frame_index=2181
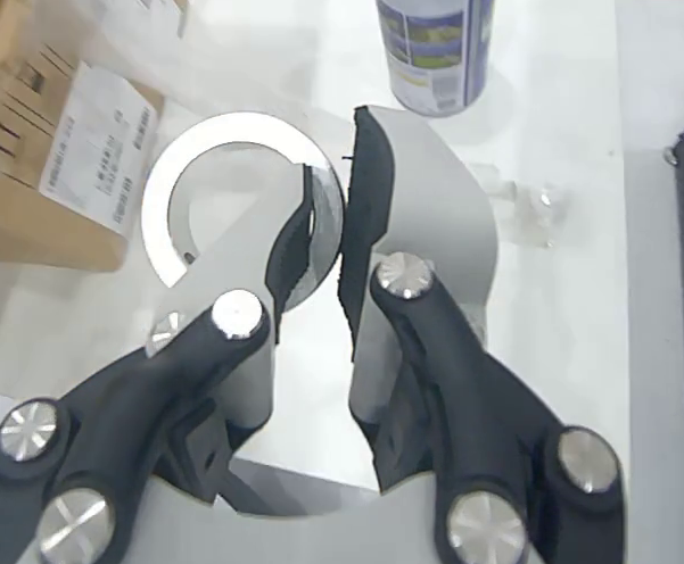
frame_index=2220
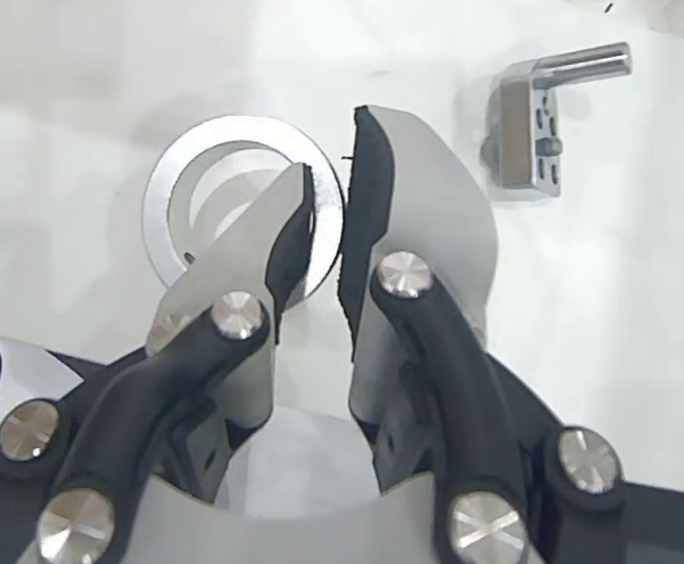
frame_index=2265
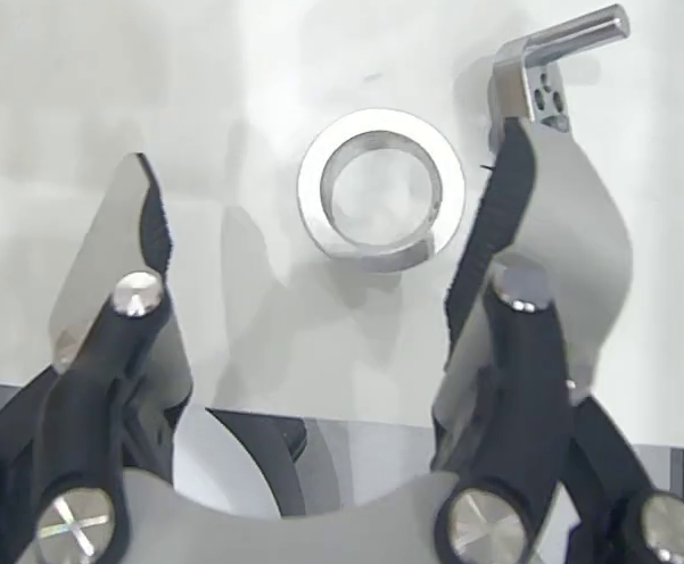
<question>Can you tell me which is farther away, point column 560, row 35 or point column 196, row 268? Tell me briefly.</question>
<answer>Point column 196, row 268 is the more distant one.</answer>
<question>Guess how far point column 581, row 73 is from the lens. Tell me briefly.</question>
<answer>That's 167 mm.</answer>
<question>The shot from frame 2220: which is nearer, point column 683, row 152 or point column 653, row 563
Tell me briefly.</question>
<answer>The closer one is point column 683, row 152.</answer>
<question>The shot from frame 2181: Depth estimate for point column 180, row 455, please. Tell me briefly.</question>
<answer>Close to 79 mm.</answer>
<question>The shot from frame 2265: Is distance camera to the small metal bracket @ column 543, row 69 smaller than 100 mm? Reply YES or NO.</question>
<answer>NO</answer>
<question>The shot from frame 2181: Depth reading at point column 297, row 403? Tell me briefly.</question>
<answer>Somewhere near 345 mm.</answer>
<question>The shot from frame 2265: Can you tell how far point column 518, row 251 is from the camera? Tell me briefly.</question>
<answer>Maybe 83 mm.</answer>
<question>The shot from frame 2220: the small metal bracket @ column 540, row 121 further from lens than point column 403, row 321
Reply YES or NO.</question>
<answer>YES</answer>
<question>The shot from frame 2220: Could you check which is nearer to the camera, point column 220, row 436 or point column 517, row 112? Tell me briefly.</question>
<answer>Point column 220, row 436, I think.</answer>
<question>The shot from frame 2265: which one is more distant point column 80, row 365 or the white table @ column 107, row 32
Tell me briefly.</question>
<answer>The farther one is the white table @ column 107, row 32.</answer>
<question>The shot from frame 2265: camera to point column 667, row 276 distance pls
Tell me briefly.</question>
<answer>Depth: 173 mm.</answer>
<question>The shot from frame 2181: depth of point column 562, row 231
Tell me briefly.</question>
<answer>It's 331 mm away.</answer>
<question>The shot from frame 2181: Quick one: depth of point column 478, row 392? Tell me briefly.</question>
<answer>76 mm.</answer>
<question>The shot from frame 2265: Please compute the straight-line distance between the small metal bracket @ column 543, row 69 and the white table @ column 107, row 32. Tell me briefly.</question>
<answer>~148 mm</answer>
